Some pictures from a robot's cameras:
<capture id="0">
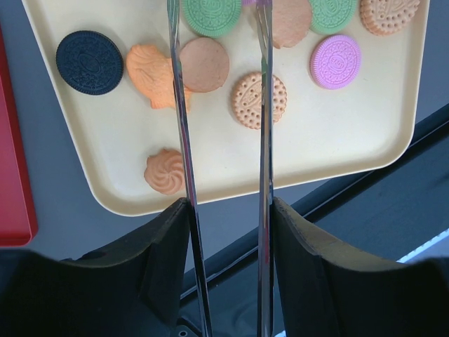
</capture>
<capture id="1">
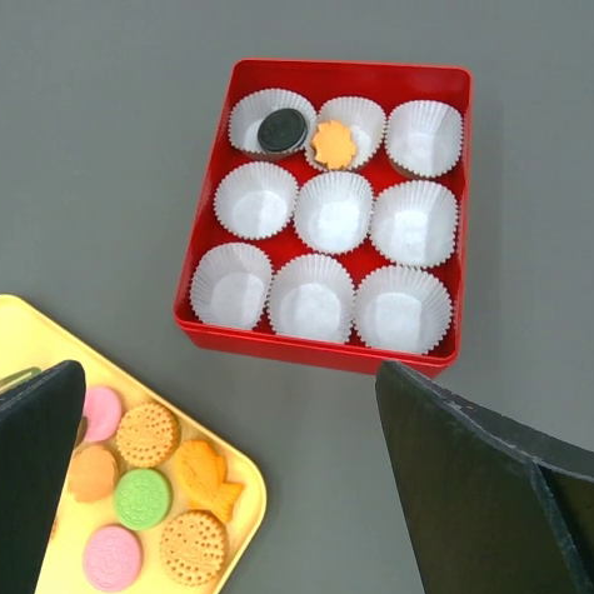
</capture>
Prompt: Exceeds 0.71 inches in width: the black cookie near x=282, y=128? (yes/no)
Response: yes

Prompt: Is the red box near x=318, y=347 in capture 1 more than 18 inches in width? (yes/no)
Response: no

